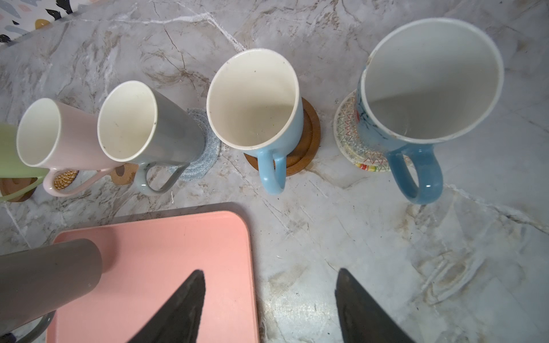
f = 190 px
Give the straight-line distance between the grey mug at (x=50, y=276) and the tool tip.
29.6 centimeters
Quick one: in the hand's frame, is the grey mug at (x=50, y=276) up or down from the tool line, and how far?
down: 11.8 centimeters
